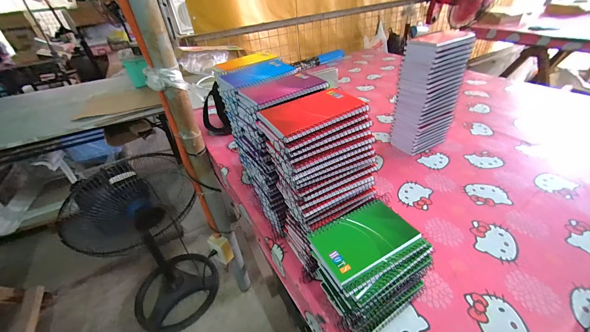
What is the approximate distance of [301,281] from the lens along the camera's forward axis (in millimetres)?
450

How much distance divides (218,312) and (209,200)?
0.651m

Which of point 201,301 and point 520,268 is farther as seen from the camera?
point 201,301

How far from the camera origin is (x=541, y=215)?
509 millimetres

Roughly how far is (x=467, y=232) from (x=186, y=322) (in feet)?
4.140

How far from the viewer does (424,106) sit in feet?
2.043

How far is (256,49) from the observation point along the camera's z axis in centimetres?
136.3

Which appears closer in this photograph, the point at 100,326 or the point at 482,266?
the point at 482,266

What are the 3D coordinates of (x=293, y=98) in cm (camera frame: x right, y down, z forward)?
(-0.3, -10.4, 39.4)

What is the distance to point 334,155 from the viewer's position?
1.136 ft

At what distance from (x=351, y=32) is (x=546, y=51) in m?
1.235

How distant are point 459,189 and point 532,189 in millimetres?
156

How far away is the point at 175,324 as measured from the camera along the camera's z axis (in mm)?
1201

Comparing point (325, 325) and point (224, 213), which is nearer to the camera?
point (325, 325)

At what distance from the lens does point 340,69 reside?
52.96 inches

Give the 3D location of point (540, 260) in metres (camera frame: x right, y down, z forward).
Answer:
(0.421, 0.162, 0.438)

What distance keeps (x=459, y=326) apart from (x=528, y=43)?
8.232 feet

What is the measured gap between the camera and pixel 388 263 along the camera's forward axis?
31.8 centimetres

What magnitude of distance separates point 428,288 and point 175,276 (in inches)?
49.34

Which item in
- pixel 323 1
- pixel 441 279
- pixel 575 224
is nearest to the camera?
pixel 441 279

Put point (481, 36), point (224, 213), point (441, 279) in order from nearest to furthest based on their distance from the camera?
point (441, 279), point (224, 213), point (481, 36)

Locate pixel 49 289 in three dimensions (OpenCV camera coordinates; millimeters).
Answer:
(-1343, 678, 1397)

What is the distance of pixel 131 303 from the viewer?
1295mm
